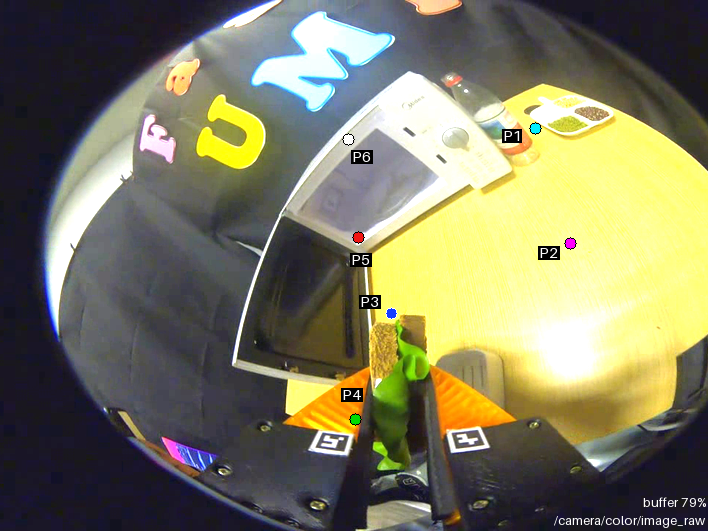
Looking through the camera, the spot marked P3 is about 423 millimeters away.
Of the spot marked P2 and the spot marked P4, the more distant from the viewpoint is the spot marked P2.
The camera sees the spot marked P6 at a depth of 322 millimeters.
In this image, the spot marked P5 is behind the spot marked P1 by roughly 259 millimeters.
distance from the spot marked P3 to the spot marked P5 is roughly 218 millimeters
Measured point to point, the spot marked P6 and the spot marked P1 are 346 millimeters apart.
